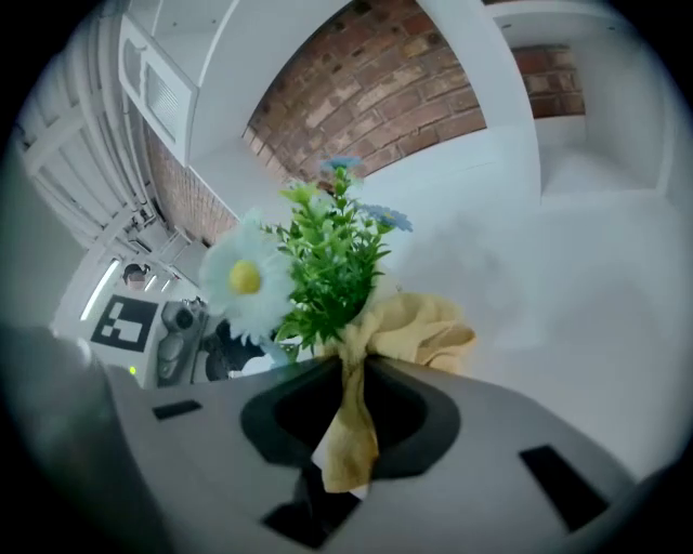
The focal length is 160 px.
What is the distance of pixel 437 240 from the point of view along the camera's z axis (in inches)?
9.11

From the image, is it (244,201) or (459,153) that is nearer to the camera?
(459,153)

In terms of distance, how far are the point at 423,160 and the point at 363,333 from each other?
439 mm

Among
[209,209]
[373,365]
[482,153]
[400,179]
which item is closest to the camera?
[373,365]

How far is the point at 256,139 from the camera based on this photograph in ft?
1.730

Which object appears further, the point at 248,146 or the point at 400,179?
the point at 248,146

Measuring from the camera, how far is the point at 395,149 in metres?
0.423

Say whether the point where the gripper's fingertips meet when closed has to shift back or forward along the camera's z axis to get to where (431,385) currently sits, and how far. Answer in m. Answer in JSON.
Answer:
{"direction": "back", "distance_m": 0.049}

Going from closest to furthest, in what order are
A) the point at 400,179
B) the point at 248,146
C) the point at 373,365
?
the point at 373,365 → the point at 400,179 → the point at 248,146

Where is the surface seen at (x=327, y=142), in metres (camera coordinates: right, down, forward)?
(-0.079, -0.465, 0.474)

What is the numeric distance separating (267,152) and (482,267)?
848 mm

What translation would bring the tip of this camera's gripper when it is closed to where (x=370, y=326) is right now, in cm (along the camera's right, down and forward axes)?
(2.1, -1.8, 0.3)

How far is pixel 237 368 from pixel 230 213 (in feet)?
4.550

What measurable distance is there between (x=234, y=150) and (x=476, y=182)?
0.772 m

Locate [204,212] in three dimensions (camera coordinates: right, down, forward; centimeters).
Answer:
(-145.1, -62.9, 124.7)

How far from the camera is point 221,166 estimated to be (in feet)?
1.400

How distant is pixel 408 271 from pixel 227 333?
242 millimetres

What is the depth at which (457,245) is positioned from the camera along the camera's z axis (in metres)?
0.206

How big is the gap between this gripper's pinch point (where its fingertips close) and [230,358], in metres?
0.122

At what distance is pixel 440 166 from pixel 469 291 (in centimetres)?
30.7

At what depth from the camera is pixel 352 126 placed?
0.406m

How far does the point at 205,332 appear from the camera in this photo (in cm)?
11.9

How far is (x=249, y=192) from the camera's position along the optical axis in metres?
0.510

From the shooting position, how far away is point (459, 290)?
171mm

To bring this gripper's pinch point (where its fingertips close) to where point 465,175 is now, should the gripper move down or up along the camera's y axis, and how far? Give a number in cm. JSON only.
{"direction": "up", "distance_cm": 24.8}

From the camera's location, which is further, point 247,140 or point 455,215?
point 247,140

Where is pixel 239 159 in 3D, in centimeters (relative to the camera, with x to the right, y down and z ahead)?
(-42.0, -44.3, 47.6)
